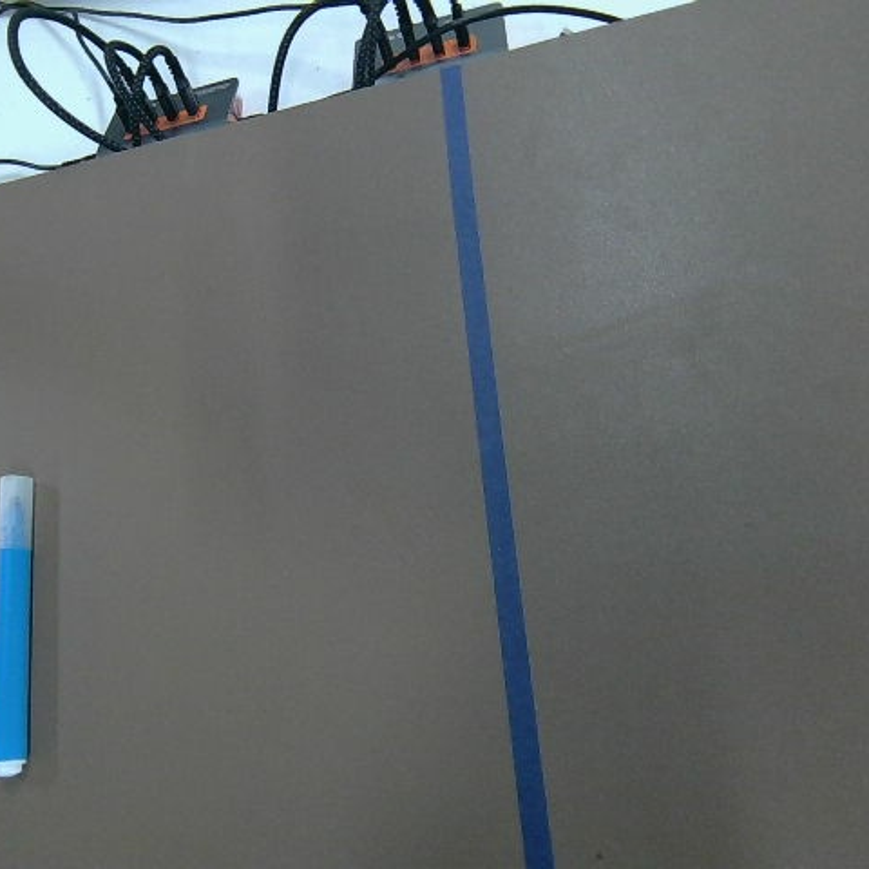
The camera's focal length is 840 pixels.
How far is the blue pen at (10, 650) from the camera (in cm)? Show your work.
True span ≈ 13.3 cm
Opposite edges: (8, 776), (15, 477)
Apparent span = √((15 − 8)² + (776 − 477)²) = 299 px
Depth = focal length × true span / apparent span = 840 × 13.3 / 299 = 37.4 cm
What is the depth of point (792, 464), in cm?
31.1
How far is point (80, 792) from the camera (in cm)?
35.8
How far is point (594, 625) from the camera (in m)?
0.315
